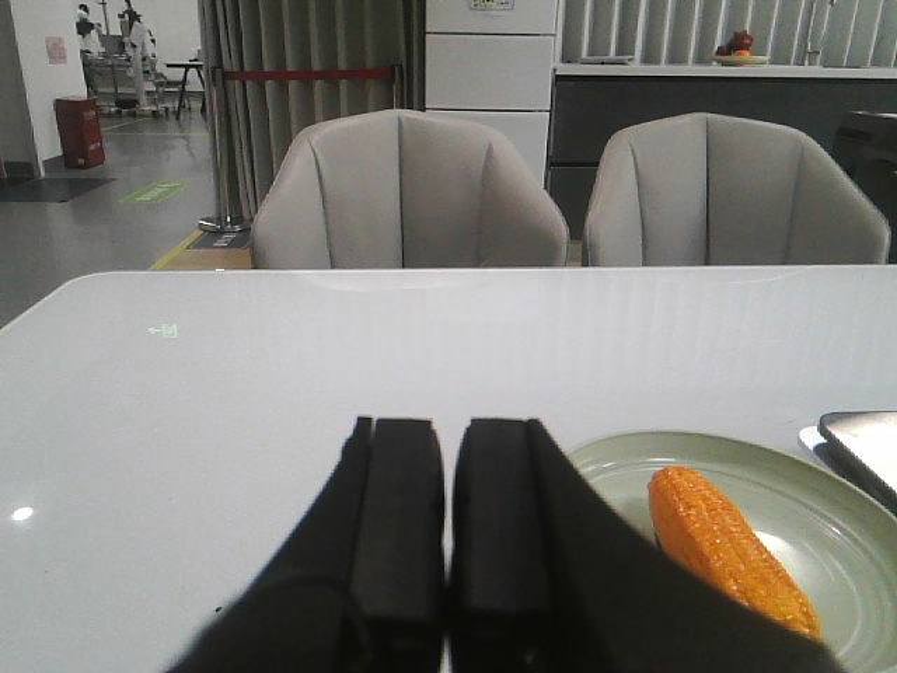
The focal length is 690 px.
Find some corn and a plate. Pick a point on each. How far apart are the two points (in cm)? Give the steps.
Corn: at (729, 544), depth ≈ 32.4 cm
Plate: at (785, 484), depth ≈ 42.4 cm
Offset in the image plane ≈ 7.5 cm
Depth offset = 42.4 - 32.4 = 10.0 cm
Straight-line distance = sqrt(offset in the image plane^2 + depth offset^2) = sqrt(7.5^2 + 10.0^2) = 12.5 cm
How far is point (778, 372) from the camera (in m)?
0.608
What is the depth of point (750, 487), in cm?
43.0
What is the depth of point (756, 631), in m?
0.064
